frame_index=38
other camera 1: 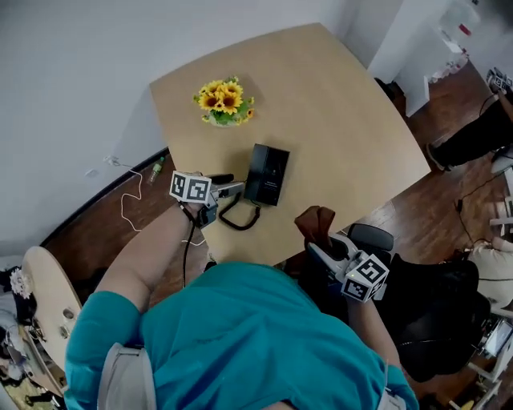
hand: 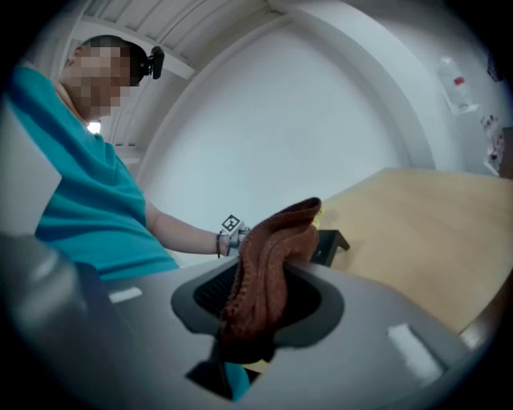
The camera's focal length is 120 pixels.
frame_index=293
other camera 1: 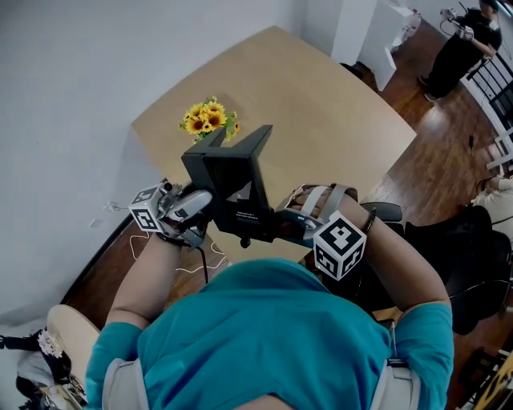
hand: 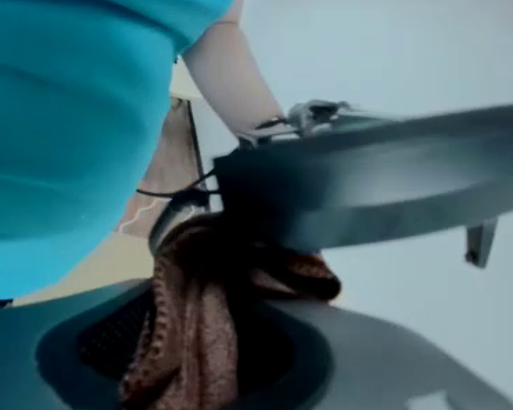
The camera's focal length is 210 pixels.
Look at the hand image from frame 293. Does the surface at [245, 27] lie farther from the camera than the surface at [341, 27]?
Yep
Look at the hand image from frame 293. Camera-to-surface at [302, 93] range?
Approximately 119.6 centimeters.
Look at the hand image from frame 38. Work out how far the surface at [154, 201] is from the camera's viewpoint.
Estimated at 172.4 centimeters.
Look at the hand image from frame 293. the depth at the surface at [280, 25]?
About 139.4 centimeters from the camera.
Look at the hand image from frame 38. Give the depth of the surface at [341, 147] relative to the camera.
The surface at [341, 147] sits about 79.5 centimeters away.
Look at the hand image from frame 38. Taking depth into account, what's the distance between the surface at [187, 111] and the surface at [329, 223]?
That's roughly 177.8 centimeters.
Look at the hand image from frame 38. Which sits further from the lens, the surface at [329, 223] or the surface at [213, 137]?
The surface at [213, 137], it's more distant.
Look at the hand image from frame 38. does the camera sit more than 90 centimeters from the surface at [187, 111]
Yep
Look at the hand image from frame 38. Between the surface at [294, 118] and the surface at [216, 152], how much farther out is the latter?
29.1 centimeters.
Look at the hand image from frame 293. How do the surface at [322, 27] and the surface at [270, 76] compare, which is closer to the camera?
The surface at [322, 27] sits closer.
